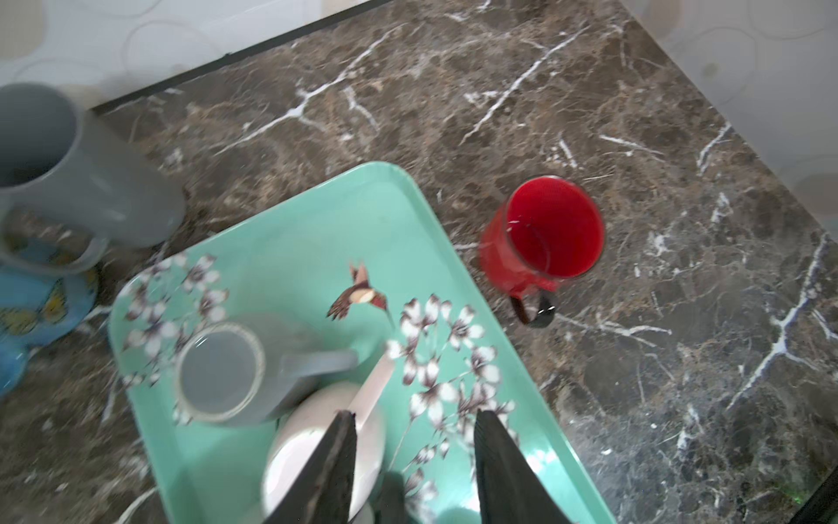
| hand lateral shift for the red mug seen at (542, 241) (inches) | right by 5.5 |
| the green tray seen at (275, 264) along-axis offset from the fingertips (inches) | 7.9 |
| the tall grey mug seen at (74, 175) sideways correction (inches) | left by 9.3 |
